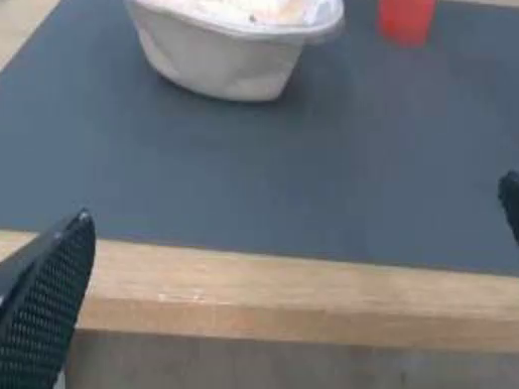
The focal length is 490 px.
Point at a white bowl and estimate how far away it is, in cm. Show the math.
Location: (249, 27)
Endpoints: (126, 4), (324, 39)
Span in pixels = √((324 - 126)² + (39 - 4)²) = 201 px
Real span ≈ 15.4 cm
Distance = focal length · real span / span in pixels = 490 · 15.4 / 201 = 37.5 cm
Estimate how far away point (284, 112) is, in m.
0.405
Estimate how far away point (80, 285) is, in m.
0.109
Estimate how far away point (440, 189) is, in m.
0.346
